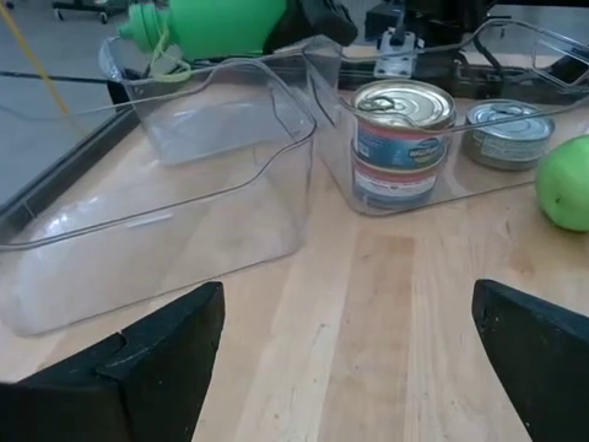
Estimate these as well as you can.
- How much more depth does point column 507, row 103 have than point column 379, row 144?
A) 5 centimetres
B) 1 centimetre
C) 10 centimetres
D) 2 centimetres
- C
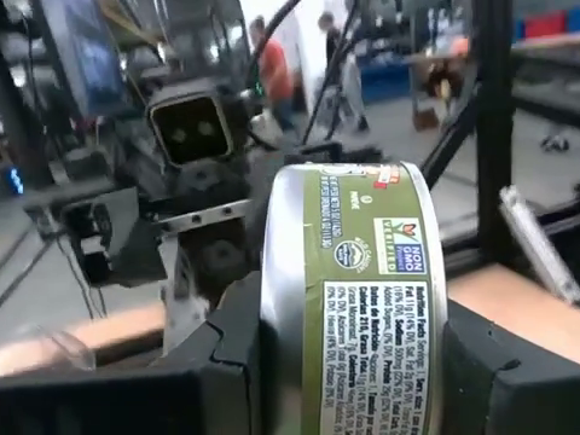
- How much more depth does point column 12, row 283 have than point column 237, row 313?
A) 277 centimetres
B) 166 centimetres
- A
